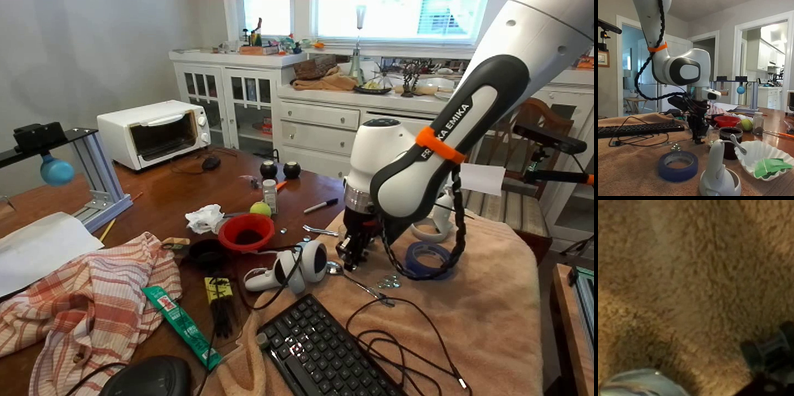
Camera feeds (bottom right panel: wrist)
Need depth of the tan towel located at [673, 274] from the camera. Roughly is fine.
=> 15 cm.
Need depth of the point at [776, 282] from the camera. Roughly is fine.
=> 15 cm.
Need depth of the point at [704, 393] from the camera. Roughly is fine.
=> 17 cm.
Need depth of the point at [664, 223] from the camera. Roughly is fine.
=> 15 cm.
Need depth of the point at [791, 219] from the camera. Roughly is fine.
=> 14 cm.
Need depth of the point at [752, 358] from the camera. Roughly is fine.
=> 15 cm.
